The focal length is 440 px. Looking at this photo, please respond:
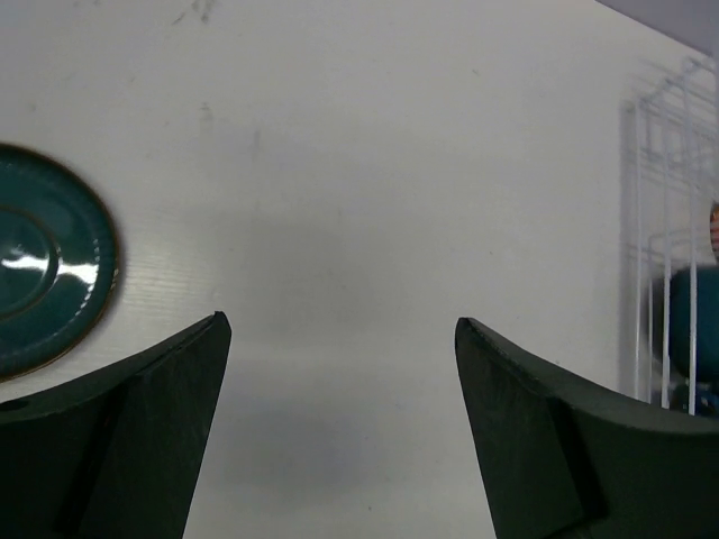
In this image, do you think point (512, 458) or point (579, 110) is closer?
point (512, 458)

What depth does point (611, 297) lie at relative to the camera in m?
0.446

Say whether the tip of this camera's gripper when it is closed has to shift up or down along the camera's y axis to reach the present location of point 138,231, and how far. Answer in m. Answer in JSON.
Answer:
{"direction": "up", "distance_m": 0.045}

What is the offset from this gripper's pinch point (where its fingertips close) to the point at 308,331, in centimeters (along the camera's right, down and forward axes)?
(-3.1, 2.6, 17.8)

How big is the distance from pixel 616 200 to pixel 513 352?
1.447ft

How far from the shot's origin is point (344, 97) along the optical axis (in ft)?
1.190

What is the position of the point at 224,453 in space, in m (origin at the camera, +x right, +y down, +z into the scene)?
(-0.090, 0.122, 0.295)

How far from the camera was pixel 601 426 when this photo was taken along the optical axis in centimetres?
6.2

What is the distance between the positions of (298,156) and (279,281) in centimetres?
9.9

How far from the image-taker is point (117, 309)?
0.283 meters

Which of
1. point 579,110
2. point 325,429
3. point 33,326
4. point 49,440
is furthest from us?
point 579,110

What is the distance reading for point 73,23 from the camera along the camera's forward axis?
0.295 meters

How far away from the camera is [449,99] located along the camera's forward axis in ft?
1.320

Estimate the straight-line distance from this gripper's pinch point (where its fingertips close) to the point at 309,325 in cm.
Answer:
18.2

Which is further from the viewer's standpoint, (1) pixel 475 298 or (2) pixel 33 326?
(1) pixel 475 298

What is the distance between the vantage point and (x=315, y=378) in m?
0.324

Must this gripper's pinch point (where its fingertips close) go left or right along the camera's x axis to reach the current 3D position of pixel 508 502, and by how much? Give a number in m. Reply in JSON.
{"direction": "right", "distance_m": 0.040}

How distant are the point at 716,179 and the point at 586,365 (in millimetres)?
324

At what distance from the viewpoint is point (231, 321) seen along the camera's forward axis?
1.010 feet

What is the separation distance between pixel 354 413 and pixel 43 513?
0.278 metres

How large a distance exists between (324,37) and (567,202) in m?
0.281

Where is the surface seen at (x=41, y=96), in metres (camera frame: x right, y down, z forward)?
(-0.205, -0.114, 0.282)

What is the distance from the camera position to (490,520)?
362 millimetres

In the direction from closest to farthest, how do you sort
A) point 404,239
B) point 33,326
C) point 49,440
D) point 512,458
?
point 49,440
point 512,458
point 33,326
point 404,239

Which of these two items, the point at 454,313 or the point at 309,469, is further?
the point at 454,313

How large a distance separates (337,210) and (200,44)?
6.28 inches

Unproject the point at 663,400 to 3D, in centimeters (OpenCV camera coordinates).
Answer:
(31.8, 13.3, 45.2)
